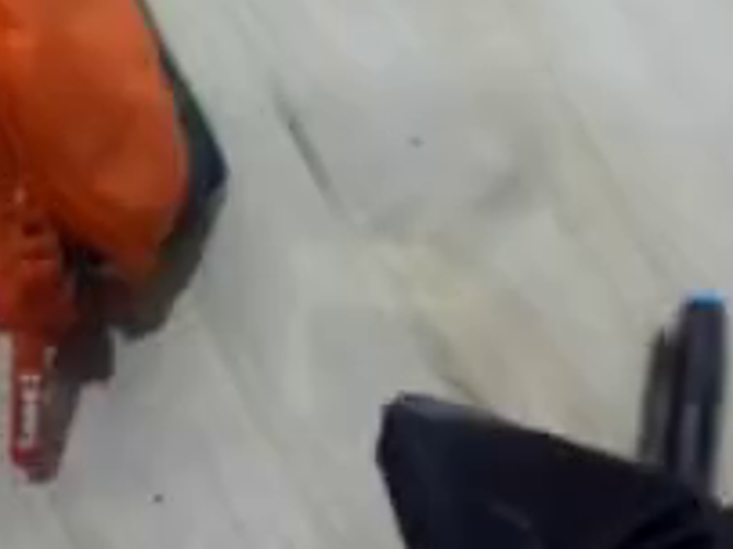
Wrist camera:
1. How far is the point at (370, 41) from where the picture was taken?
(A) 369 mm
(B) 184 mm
A
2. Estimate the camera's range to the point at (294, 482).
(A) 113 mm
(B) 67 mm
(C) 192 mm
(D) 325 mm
D
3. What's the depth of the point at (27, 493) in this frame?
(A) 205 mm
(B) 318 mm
B
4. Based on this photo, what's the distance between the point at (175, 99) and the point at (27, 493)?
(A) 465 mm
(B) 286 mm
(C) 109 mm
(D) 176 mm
C
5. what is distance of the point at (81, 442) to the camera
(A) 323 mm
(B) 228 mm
A
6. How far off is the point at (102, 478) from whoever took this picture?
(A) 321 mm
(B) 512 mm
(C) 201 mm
A
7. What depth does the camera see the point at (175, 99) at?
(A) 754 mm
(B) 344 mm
B
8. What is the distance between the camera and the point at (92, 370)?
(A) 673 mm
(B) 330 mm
B
